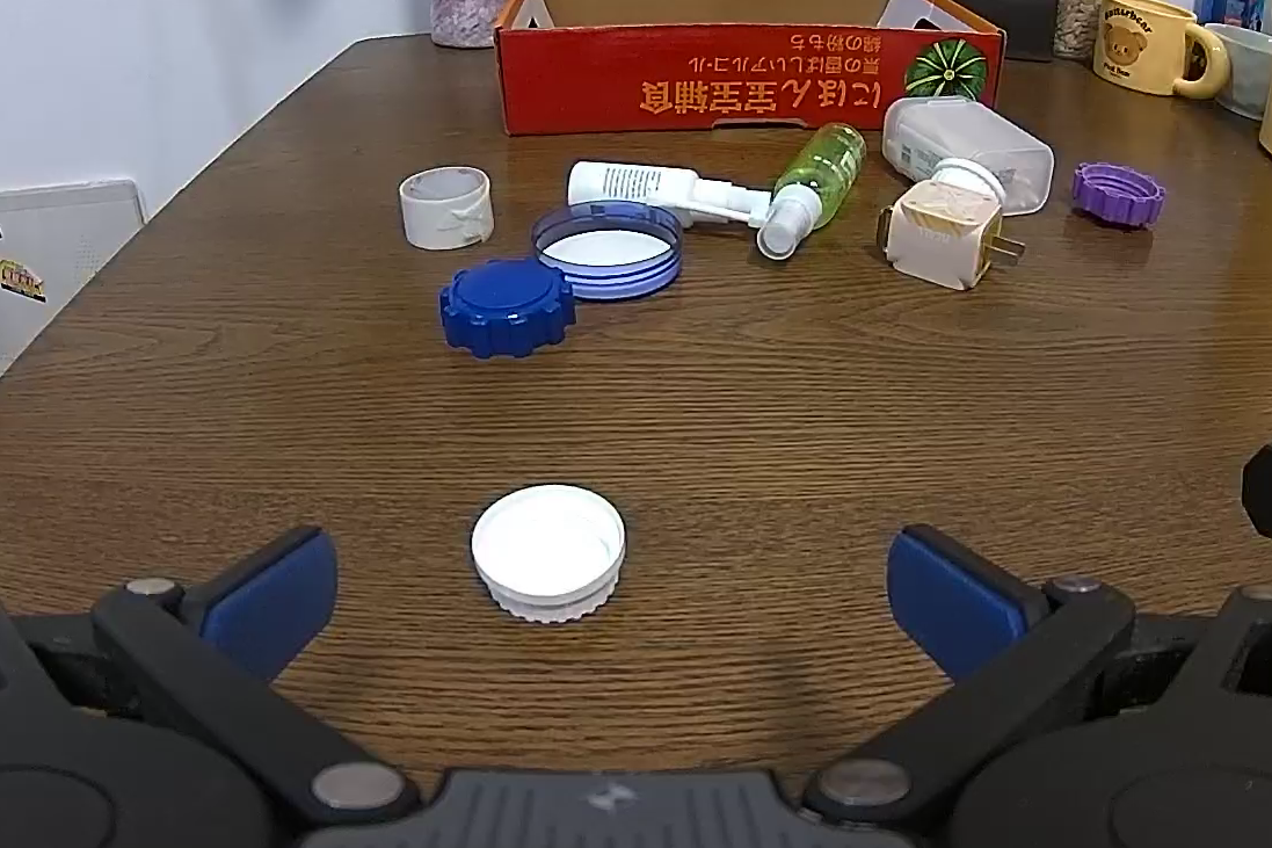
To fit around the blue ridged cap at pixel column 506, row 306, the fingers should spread 5.3cm.
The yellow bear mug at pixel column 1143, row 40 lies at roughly 63.2cm from the camera.
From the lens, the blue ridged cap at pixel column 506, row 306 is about 32.9cm away.
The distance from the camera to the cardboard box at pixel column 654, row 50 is 51.2cm.
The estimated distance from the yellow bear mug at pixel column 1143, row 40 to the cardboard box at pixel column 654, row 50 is 46.6cm.
